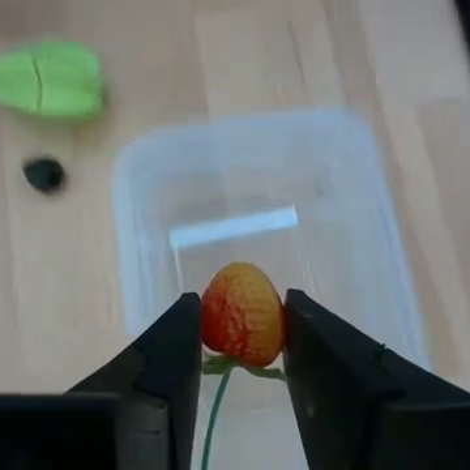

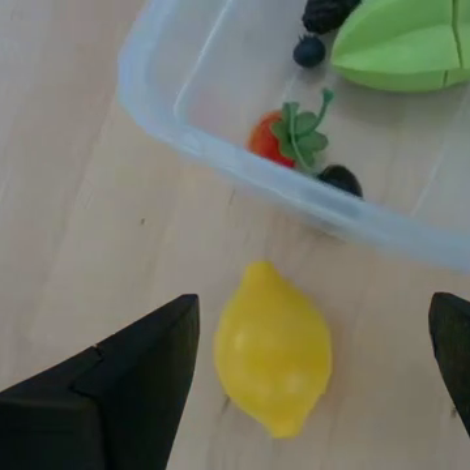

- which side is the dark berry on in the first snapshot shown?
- Left
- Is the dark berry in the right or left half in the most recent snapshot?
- Right
